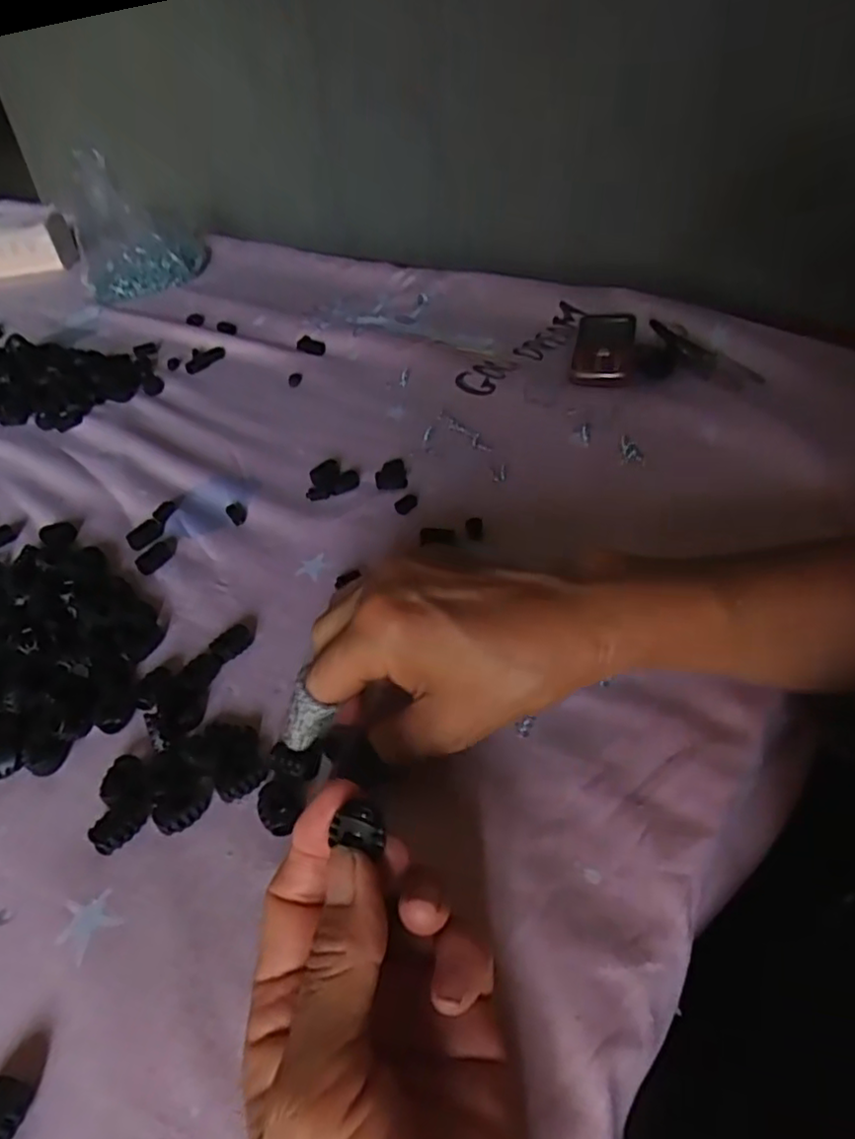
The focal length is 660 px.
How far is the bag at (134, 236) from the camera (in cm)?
77.9
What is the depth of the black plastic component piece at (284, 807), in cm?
28.1
